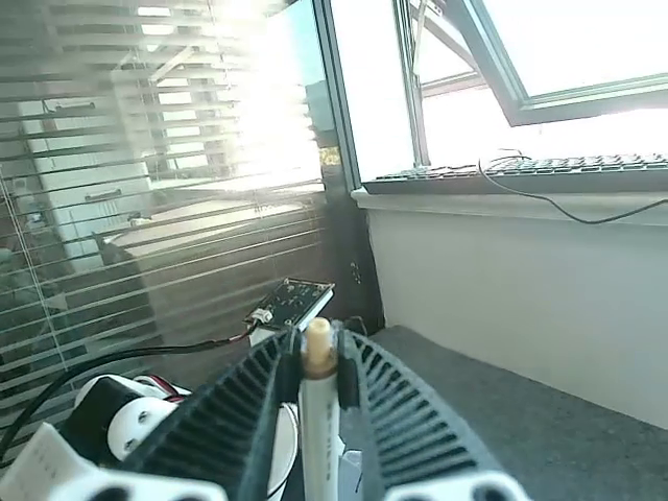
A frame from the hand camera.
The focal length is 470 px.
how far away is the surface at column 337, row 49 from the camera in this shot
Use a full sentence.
Seen from the camera, the surface at column 337, row 49 lies at a depth of 82.6 centimetres.
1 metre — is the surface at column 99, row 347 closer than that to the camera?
yes
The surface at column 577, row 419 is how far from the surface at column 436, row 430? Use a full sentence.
The 3D distance between the surface at column 436, row 430 and the surface at column 577, row 419 comes to 55.9 centimetres.
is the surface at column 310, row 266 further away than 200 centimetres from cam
no
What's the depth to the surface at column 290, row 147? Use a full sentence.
Along the camera's viewing axis, the surface at column 290, row 147 is 82.7 centimetres out.
